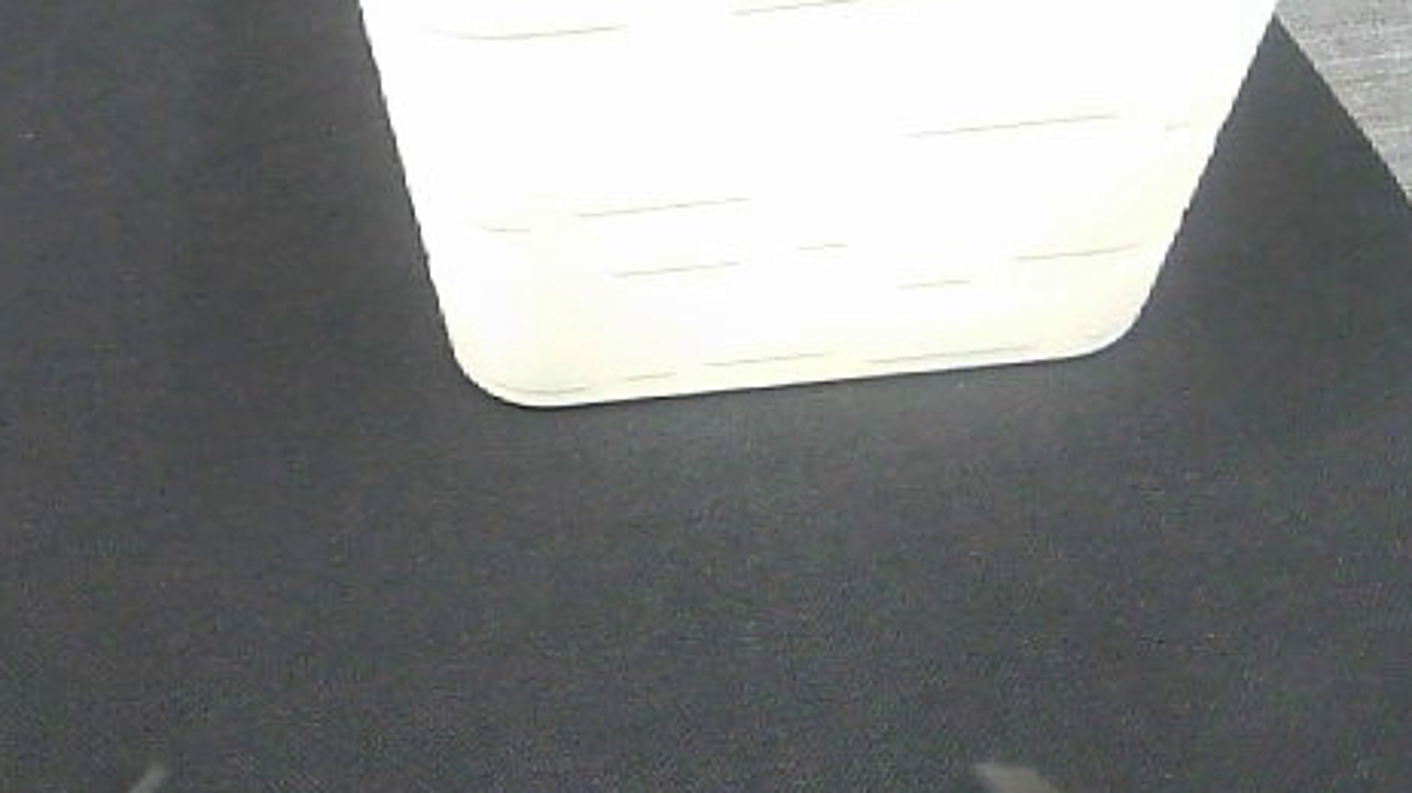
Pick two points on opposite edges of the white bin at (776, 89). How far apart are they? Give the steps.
Actual size: about 20.9 cm
Edge pixels: (388, 103), (1230, 103)
Apparent size = 1230 - 388 = 842 px
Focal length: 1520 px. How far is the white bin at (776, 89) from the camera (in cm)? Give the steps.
Depth = focal length * actual size / apparent size = 1520 * 20.9 / 842 = 37.7 cm
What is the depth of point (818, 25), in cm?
34.9
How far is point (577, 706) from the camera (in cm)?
40.0
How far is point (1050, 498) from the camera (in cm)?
43.4
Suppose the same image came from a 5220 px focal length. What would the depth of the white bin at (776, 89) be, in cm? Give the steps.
Depth = focal length * actual size / apparent size = 5220 * 20.9 / 842 = 129.6 cm
